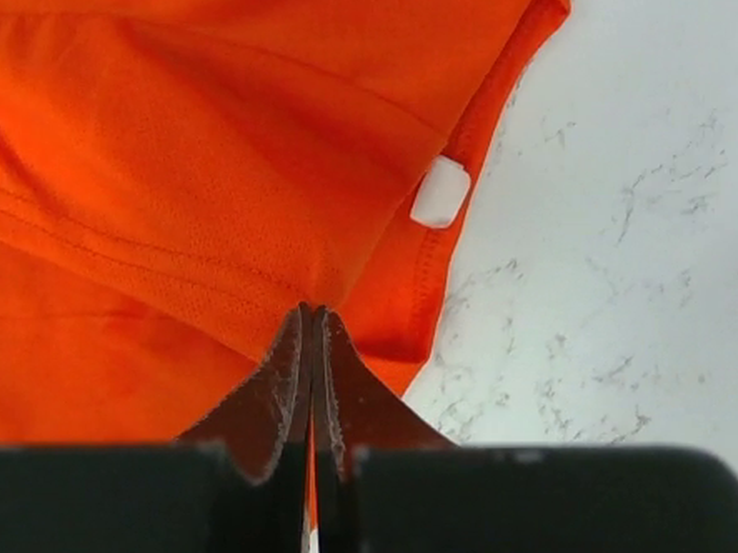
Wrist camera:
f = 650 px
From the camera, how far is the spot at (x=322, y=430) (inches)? From the lens, the spot at (x=322, y=430) is about 3.3 inches away.
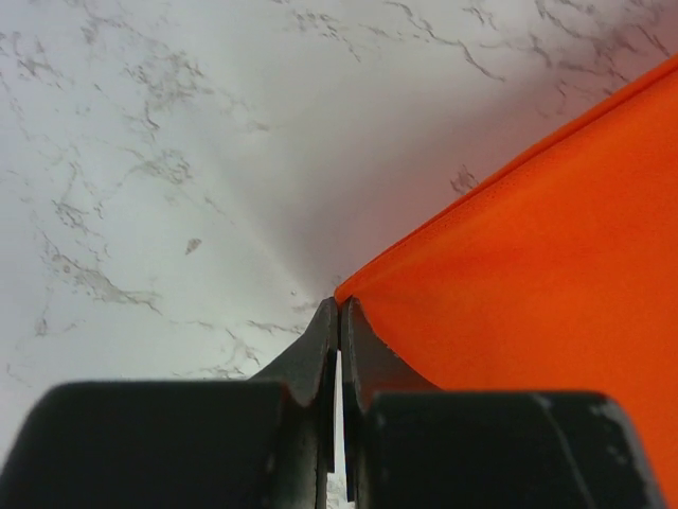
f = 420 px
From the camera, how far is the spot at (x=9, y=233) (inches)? From the lens, the spot at (x=9, y=233) is about 9.3 inches away.
